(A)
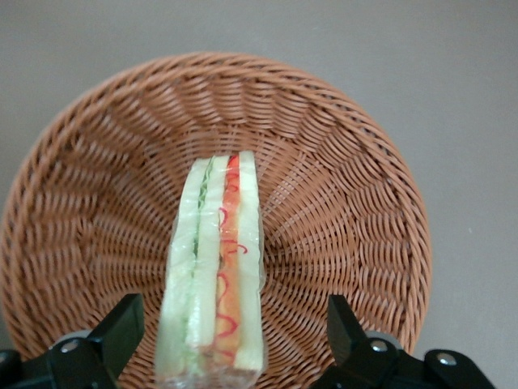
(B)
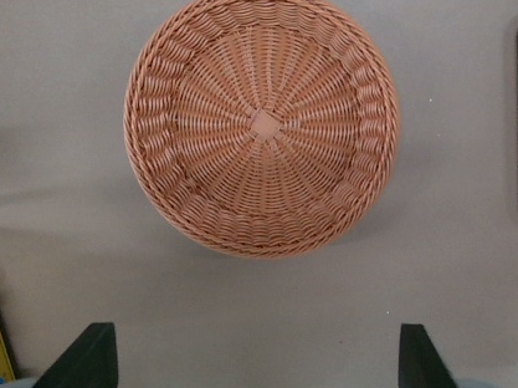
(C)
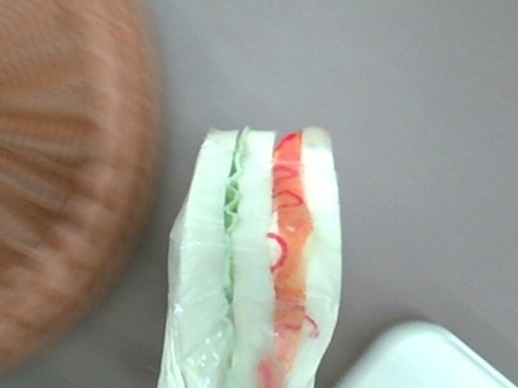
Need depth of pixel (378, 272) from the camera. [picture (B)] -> Roughly 60.5 cm from the viewpoint.
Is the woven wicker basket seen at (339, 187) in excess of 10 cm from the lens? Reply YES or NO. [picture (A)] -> YES.
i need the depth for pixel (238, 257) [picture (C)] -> 13.9 cm from the camera.
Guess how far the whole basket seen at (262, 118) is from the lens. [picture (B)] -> About 55.5 cm.
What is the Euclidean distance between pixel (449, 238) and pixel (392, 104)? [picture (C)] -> The distance is about 8.8 cm.
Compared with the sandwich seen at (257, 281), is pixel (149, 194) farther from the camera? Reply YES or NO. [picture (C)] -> YES.
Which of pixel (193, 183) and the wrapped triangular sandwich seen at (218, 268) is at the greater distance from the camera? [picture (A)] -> The farther one is pixel (193, 183).
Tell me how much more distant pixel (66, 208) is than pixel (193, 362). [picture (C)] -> Estimated 18.2 cm.
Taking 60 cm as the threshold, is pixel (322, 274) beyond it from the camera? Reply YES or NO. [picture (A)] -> NO.
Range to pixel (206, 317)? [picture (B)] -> Its depth is about 63.7 cm.
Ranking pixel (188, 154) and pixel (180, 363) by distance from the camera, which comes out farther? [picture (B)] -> Pixel (180, 363).
